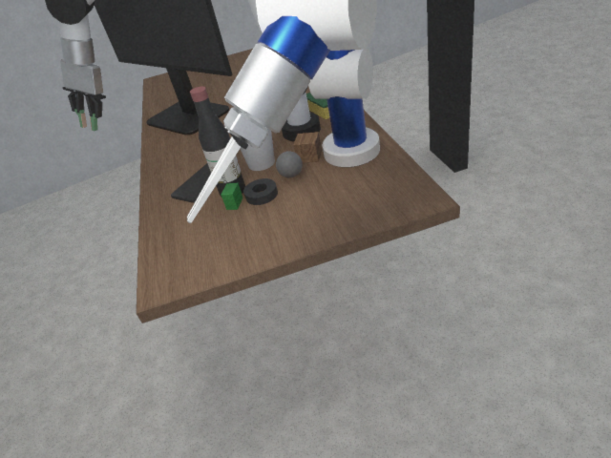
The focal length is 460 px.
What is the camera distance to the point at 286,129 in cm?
111.0

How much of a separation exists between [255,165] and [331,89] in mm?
252

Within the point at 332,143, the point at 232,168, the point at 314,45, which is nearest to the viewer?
the point at 314,45

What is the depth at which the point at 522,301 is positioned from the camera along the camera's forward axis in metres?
1.730

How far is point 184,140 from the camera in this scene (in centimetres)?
124.5

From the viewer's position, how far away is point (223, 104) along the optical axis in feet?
4.562

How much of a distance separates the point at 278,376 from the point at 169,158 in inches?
35.67

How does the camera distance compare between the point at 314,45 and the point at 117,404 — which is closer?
the point at 314,45

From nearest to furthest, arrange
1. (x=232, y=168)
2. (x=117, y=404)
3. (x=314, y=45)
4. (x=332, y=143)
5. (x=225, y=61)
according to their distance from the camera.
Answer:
1. (x=314, y=45)
2. (x=232, y=168)
3. (x=332, y=143)
4. (x=225, y=61)
5. (x=117, y=404)

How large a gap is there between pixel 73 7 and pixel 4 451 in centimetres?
156.6

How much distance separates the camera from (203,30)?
1087mm

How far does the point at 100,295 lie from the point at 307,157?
1.608 m

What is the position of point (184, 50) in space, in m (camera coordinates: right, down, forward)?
(-0.309, -0.457, 1.177)

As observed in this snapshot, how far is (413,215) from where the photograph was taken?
82.7cm

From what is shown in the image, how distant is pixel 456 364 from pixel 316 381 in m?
0.489

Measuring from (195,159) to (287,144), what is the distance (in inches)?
9.29

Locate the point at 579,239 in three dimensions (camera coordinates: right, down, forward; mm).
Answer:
(1138, 42, 1916)

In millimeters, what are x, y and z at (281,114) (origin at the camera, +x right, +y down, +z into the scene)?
(-27, -126, 507)

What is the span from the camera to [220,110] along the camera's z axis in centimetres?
133.6

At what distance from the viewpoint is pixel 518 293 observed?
5.776ft

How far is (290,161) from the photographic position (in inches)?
37.85

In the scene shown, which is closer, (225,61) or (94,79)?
(94,79)
